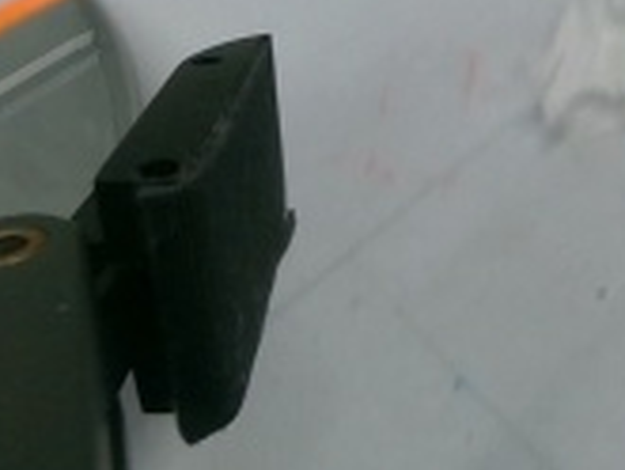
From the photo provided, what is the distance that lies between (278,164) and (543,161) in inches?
4.37

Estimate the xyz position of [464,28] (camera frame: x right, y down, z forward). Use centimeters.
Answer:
(4.3, -5.9, 22.7)

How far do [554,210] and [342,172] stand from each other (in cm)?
5.6

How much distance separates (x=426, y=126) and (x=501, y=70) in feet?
0.089

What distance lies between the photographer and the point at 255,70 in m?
0.101

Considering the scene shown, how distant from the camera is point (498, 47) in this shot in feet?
0.728

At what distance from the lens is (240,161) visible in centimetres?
9.4

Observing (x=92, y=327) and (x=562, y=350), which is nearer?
(x=92, y=327)

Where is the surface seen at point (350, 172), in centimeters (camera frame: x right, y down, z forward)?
(1.0, -1.6, 21.6)

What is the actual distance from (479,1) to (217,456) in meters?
0.140

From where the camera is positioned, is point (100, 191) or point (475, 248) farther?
point (475, 248)

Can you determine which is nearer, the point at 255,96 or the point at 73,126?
the point at 255,96

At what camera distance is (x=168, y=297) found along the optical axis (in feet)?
0.273

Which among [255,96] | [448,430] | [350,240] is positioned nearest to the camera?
[255,96]

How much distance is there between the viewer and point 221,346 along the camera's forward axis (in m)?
0.088

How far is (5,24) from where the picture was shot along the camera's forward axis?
257mm

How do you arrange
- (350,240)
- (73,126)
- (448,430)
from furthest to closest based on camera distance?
(73,126) → (350,240) → (448,430)

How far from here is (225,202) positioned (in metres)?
0.088

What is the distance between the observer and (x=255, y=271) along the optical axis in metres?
0.100

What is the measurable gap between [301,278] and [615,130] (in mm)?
89

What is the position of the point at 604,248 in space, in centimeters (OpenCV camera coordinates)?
(7.0, 0.3, 19.0)

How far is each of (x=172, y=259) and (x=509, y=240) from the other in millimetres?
131

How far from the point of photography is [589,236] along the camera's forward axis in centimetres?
19.3
